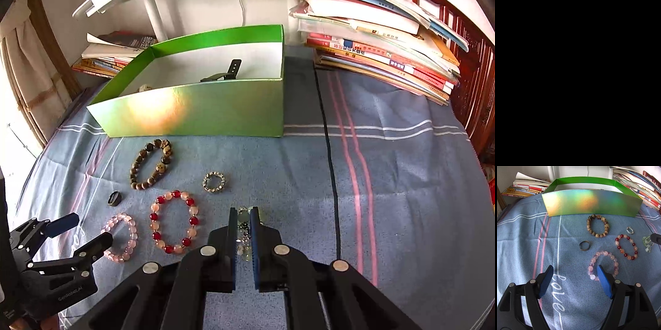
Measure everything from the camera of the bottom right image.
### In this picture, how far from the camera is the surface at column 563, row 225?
It's 17.2 cm away.

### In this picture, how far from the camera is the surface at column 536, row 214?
It's 20.1 cm away.

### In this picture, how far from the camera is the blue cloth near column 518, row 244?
It's 14.5 cm away.

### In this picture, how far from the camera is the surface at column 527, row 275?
It's 11.5 cm away.

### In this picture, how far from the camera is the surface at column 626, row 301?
It's 9.3 cm away.

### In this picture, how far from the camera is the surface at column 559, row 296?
It's 10.2 cm away.

